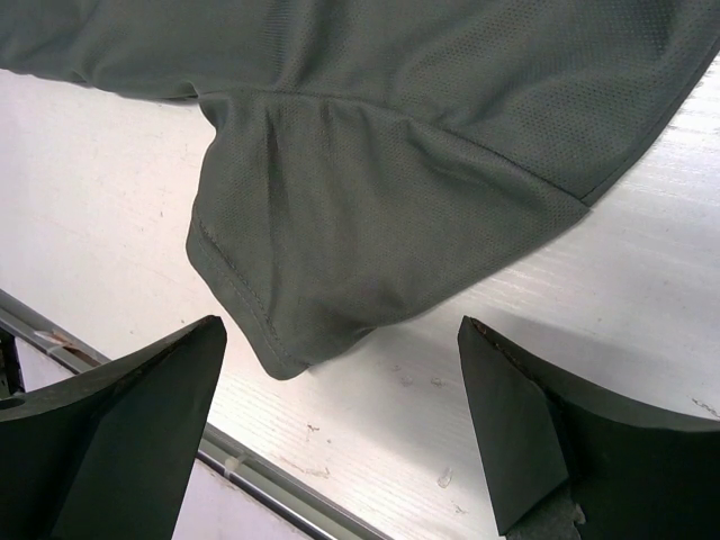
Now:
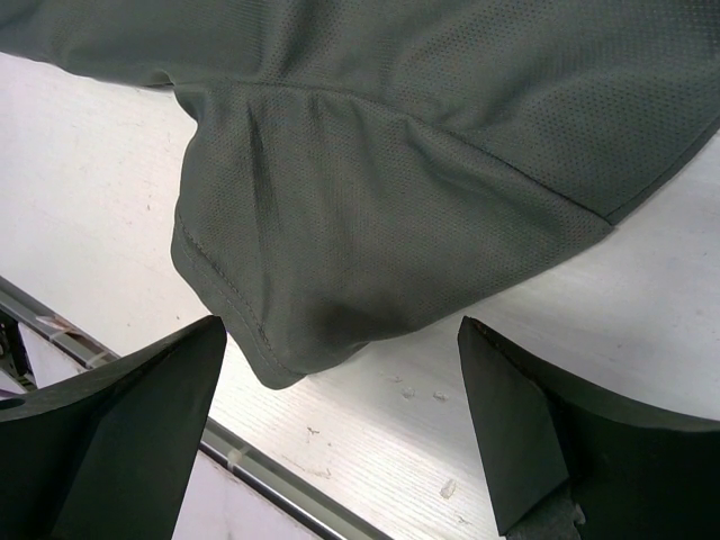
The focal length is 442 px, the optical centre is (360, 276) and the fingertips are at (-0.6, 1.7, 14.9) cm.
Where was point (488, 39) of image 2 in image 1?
[478, 52]
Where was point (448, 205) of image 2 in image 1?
[444, 196]
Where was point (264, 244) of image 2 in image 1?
[275, 239]
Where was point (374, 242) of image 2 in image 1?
[377, 235]
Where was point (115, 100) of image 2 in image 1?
[136, 115]
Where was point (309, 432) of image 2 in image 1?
[309, 430]
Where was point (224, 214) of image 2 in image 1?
[239, 210]
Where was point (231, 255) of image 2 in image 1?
[243, 250]
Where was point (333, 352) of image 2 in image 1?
[337, 339]
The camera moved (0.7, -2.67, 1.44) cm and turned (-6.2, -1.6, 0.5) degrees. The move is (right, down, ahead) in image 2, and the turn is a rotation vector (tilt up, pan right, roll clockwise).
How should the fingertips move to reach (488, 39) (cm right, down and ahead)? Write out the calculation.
Same point in image 1: (478, 52)
Lens distortion: small
Corrected for the turn = (478, 52) rotated by (6.2, 1.6, -0.5) degrees = (497, -15)
Disparity in y = -15 - 39 = -54 px
Pixels from centre = -15 - 276 = -291 px
Depth = (focal length × move down - pixels from centre × move ahead) / disparity = (442 × (-2.67) - (-291) × 1.44) / (-54) = (-1180.14 - (-419.04)) / (-54) = -761.1 / (-54) = 14.1 cm
Right of the camera = (x - centre x) × depth / focal length = (488 - 360) × 14.1 / 442 = 4.1 cm
Down from the camera = (y - centre y) × depth / focal length = (39 - 276) × 14.1 / 442 = -7.6 cm
Offset = (right, down, depth) - fingertips = (4.1, -7.6, 14.1) - (-0.6, 1.7, 14.9) = (4.7, -9.3, -0.8) cm
Between the fingers? no
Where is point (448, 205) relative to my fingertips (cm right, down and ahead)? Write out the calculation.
Same point in image 1: (444, 196)
Lens distortion: small
Corrected for the turn = (444, 196) rotated by (6.2, 1.6, -0.5) degrees = (458, 144)
Disparity in y = 144 - 205 = -61 px
Pixels from centre = 144 - 276 = -132 px
Depth = (focal length × move down - pixels from centre × move ahead) / disparity = (442 × (-2.67) - (-132) × 1.44) / (-61) = (-1180.14 - (-190.08)) / (-61) = -990.06 / (-61) = 16.2 cm
Right of the camera = (x - centre x) × depth / focal length = (448 - 360) × 16.2 / 442 = 3.2 cm
Down from the camera = (y - centre y) × depth / focal length = (205 - 276) × 16.2 / 442 = -2.6 cm
Offset = (right, down, depth) - fingertips = (3.2, -2.6, 16.2) - (-0.6, 1.7, 14.9) = (3.8, -4.3, 1.3) cm
Between the fingers? no
